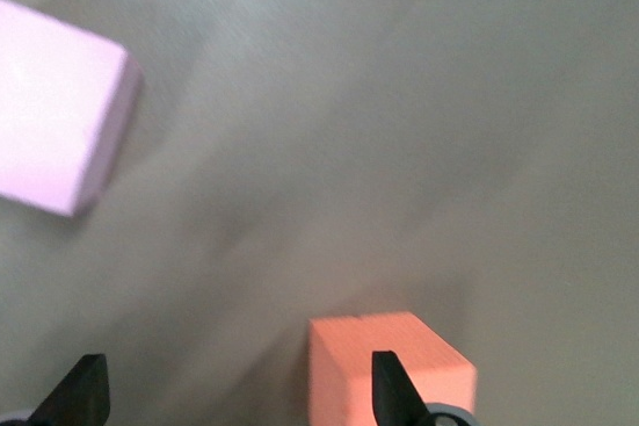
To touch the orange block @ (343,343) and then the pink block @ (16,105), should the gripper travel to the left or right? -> left
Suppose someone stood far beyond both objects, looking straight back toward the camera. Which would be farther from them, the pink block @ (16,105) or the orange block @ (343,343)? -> the pink block
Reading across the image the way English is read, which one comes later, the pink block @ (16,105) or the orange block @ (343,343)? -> the orange block
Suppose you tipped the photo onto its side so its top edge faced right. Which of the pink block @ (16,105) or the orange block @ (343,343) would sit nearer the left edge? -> the orange block
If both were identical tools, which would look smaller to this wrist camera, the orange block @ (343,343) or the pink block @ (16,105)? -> the orange block
